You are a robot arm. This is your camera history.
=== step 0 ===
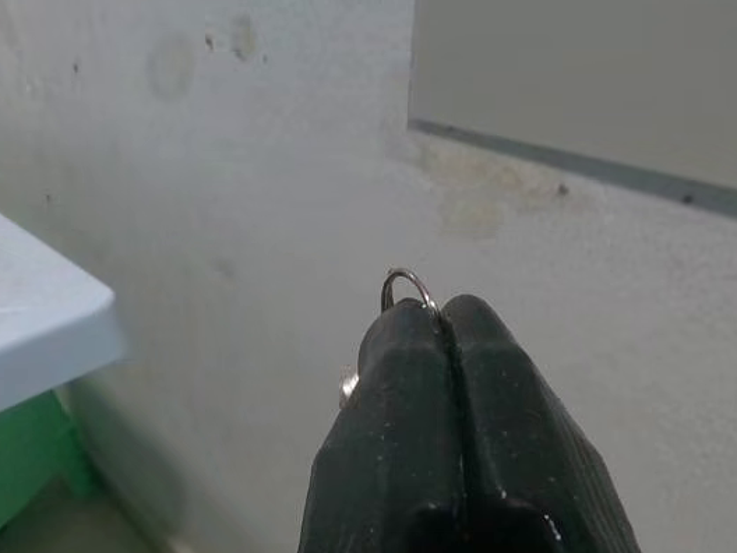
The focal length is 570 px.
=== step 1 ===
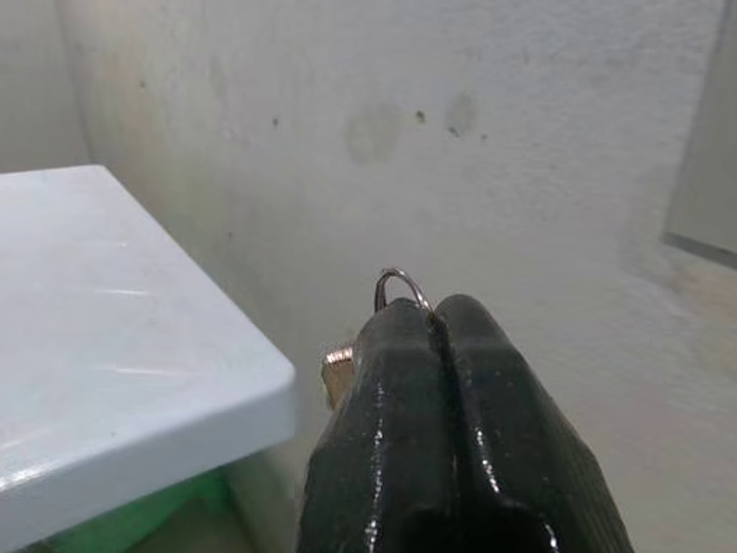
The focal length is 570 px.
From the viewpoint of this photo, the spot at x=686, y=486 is 26.6 centimetres away.
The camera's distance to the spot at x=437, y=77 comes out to 35.9 centimetres.
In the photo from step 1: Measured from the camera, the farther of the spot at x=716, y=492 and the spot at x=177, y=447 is the spot at x=177, y=447.
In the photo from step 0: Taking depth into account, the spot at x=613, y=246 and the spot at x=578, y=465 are 21.5 centimetres apart.
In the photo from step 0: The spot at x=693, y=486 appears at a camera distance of 26.7 centimetres.
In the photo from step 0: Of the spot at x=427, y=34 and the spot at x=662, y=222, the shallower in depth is the spot at x=662, y=222.
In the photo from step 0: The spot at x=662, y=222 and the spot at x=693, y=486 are 13.0 centimetres apart.
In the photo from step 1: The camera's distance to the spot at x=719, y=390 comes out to 24.2 centimetres.
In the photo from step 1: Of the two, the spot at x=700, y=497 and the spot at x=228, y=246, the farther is the spot at x=228, y=246.
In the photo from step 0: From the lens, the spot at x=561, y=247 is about 27.4 centimetres away.
